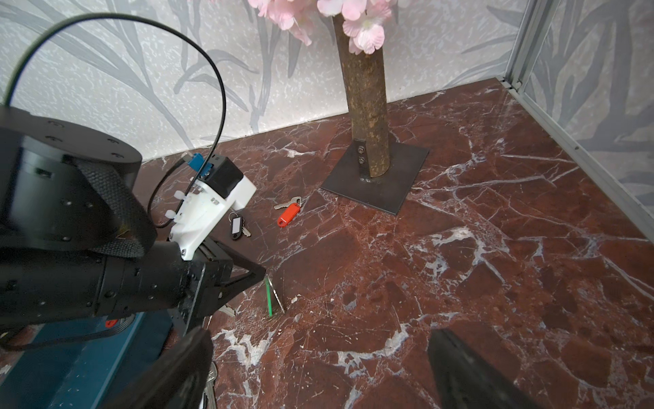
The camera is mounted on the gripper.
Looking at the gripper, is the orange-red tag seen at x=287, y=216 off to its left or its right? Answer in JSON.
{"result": "left"}

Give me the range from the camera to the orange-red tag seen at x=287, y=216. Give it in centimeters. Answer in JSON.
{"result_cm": 39.6}

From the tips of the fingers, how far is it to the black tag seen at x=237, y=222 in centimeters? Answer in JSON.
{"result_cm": 35.5}

